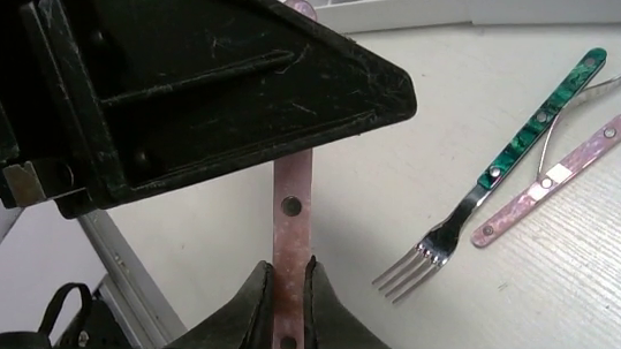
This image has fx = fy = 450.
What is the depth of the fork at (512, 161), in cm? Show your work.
Real size ~ 20.9 cm
Opposite edges: (386, 297), (604, 64)
Size in pixels = sqrt((604 - 386)**2 + (297 - 64)**2) = 319 px
Distance from the camera = focal length * real size / size in pixels = 450 * 20.9 / 319 = 29.5 cm
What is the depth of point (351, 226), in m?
0.349
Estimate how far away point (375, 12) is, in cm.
35.9
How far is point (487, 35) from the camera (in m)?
0.334
